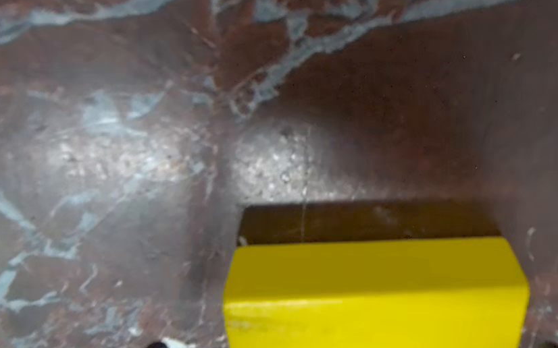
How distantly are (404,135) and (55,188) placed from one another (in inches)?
2.82

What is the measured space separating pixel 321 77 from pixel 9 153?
0.206ft

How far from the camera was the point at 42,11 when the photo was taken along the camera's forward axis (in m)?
0.082

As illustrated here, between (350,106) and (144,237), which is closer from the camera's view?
(350,106)

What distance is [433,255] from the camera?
9.6 centimetres

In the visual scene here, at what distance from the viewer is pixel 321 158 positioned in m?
0.093

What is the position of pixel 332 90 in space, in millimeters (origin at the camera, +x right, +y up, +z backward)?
(10, 15, -85)

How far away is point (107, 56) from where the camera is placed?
86mm

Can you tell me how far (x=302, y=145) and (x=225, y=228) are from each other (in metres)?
0.026

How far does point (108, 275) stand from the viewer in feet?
0.375

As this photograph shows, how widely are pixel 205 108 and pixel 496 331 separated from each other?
0.072m

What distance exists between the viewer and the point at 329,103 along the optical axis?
0.283 ft

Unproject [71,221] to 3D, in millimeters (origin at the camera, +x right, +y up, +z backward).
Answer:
(-43, -8, -107)

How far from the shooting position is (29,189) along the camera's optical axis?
0.103 meters

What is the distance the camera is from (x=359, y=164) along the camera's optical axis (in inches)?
3.66

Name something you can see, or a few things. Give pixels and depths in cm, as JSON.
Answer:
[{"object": "yellow block", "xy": [375, 320], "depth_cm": 9.5}]

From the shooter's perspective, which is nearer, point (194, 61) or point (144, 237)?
point (194, 61)
